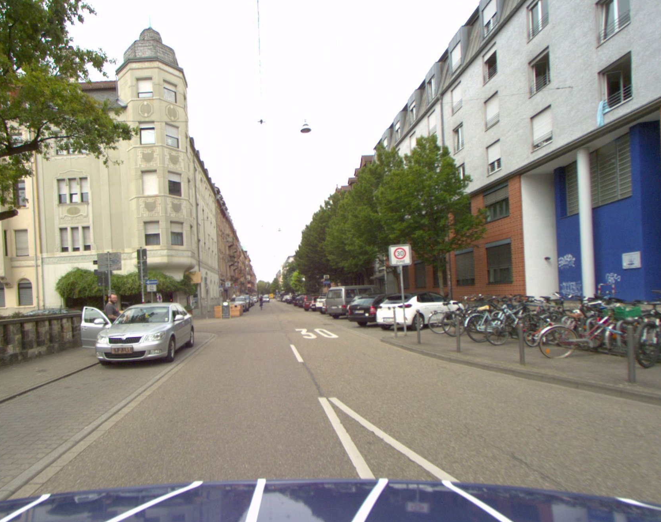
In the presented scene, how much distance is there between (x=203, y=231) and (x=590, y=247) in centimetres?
3049

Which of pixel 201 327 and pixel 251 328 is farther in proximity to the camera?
pixel 201 327

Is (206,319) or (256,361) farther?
(206,319)

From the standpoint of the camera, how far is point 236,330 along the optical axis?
16638 millimetres

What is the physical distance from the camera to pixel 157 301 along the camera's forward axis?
79.4 feet

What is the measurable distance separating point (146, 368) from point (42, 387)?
2.32 meters

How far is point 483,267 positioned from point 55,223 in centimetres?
3021

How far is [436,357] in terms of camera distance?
8809 mm

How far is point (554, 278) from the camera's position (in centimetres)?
2179

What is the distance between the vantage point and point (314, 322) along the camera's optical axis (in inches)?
803

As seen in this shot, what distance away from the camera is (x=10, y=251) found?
73.9ft

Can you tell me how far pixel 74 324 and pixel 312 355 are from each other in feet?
25.3

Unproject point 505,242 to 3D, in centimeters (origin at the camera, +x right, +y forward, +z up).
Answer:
(955, 2309, 88)

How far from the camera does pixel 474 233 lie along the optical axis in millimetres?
21941

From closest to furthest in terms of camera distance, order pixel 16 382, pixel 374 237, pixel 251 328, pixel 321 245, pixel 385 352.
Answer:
pixel 16 382 < pixel 385 352 < pixel 251 328 < pixel 374 237 < pixel 321 245

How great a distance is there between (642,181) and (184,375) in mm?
17832

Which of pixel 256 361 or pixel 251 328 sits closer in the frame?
pixel 256 361

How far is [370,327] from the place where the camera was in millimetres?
16902

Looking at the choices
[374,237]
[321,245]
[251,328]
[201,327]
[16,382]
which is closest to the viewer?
[16,382]

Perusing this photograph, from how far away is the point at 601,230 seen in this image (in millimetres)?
18214

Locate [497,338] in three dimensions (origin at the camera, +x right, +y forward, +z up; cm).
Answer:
(382, 937, -190)

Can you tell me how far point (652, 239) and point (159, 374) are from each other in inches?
709

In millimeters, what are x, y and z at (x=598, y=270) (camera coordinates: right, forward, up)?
(11299, 18361, -583)
